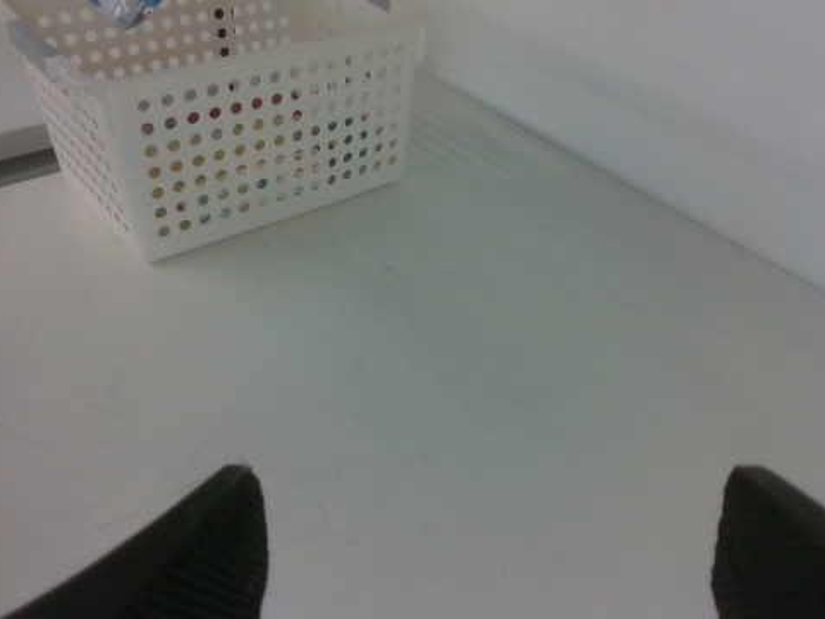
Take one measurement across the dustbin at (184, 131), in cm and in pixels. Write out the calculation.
True size ≈ 27.7 cm
Edges: (48, 131), (409, 131)
Size in the image = 409 - 48 = 361 px
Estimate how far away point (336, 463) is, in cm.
44.3
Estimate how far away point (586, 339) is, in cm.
53.9
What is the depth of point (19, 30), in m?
0.498
